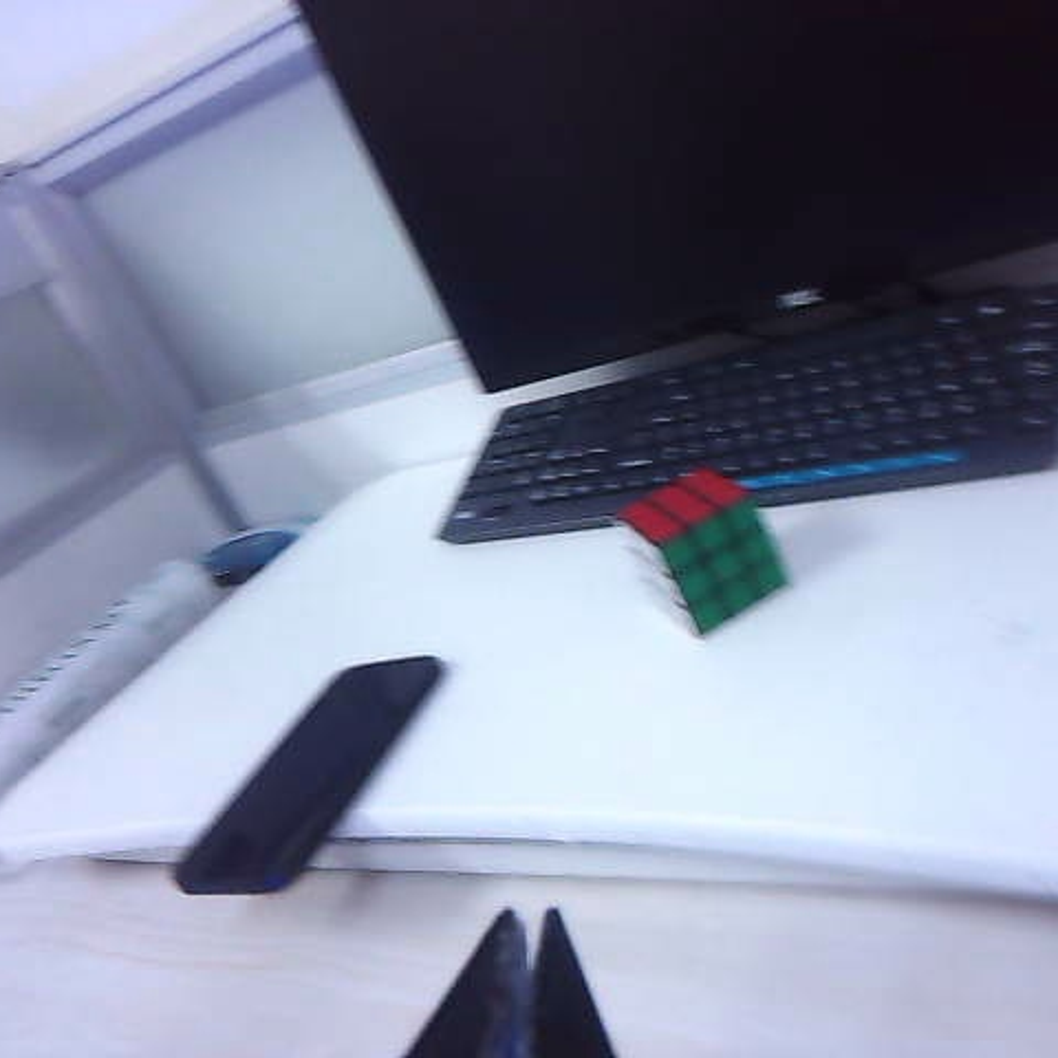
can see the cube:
YES.
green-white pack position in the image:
Not visible.
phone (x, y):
column 314, row 768
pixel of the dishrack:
No dishrack in view.
